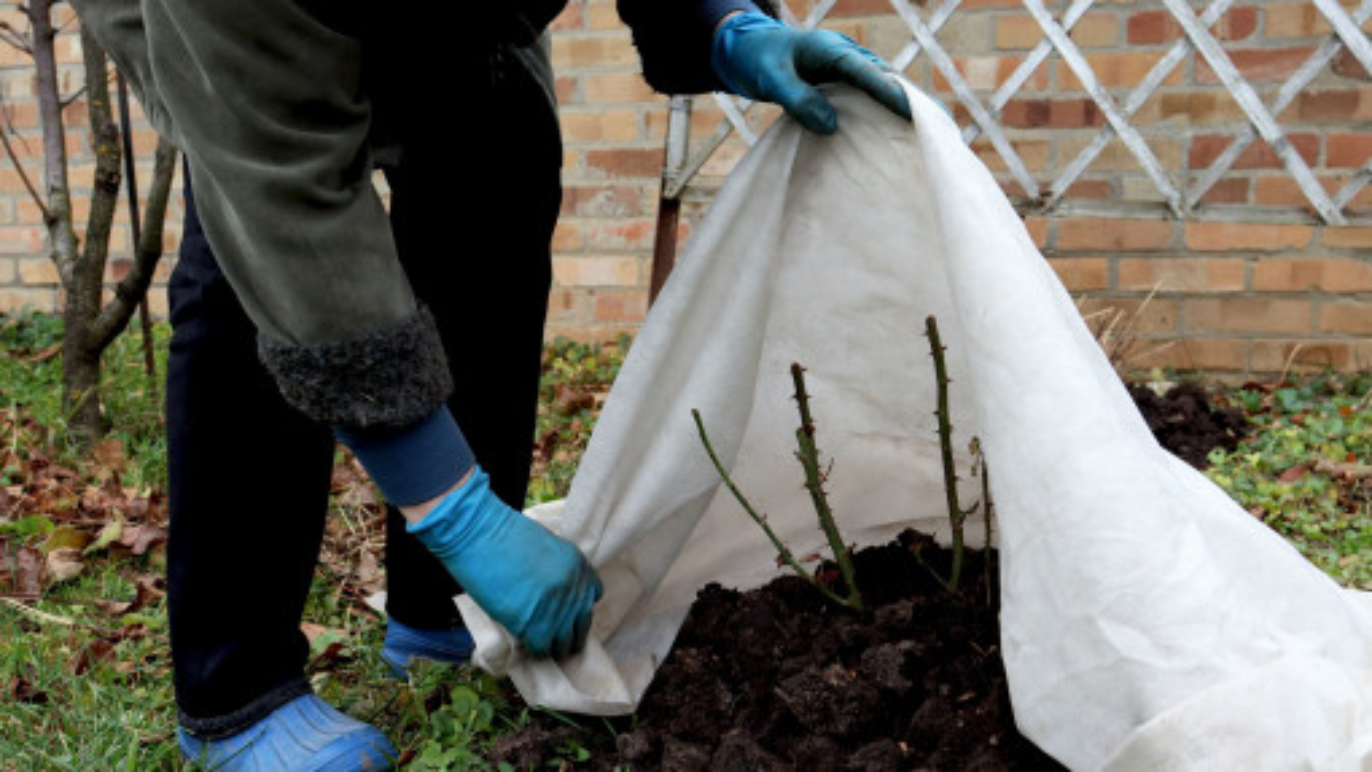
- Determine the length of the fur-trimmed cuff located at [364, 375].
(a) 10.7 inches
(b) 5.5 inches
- (b) 5.5 inches
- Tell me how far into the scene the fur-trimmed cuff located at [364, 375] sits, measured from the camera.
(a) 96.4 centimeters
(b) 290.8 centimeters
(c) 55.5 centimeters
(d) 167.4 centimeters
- (d) 167.4 centimeters
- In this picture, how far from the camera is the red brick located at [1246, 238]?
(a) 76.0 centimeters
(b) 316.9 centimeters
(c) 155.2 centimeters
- (b) 316.9 centimeters
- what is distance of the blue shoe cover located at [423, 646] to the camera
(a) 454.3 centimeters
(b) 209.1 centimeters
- (b) 209.1 centimeters
